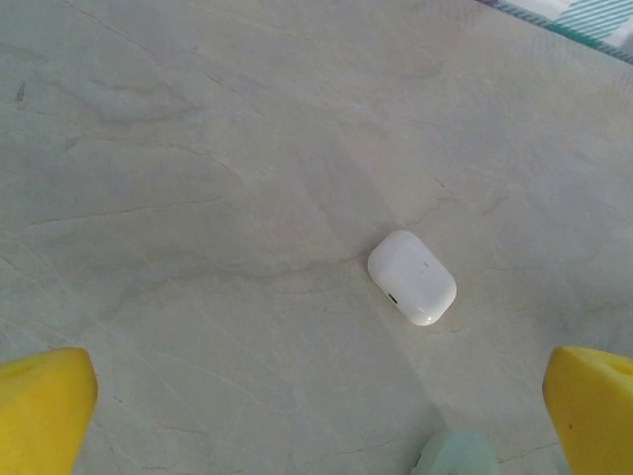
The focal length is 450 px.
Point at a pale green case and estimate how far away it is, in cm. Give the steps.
Position in the image: (455, 456)
Edges: (420, 452), (494, 452)
Apparent size = 494 − 420 = 74 px
Physical size ≈ 4.2 cm
Depth = focal length × physical size ÷ apparent size = 450 × 4.2 ÷ 74 = 25.5 cm
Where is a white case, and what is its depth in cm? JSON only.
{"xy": [412, 278], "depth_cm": 28.2}
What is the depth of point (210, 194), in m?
0.277
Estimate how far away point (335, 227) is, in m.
0.301
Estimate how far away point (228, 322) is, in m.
0.248
